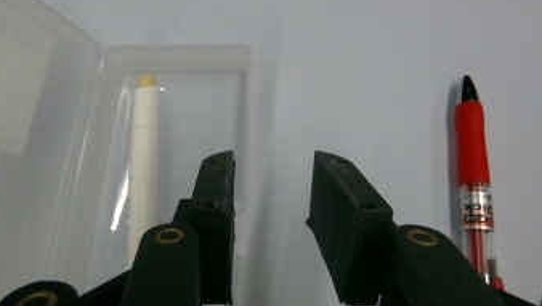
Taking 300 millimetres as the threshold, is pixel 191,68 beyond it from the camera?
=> no
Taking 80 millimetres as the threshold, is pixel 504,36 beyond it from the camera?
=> yes
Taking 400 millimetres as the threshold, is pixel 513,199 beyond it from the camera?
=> no
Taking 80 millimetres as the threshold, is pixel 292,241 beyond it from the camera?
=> yes
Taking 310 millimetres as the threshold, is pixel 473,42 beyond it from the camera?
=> no
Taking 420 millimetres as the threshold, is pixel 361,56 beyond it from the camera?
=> no
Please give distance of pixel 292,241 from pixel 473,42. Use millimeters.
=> approx. 138 millimetres
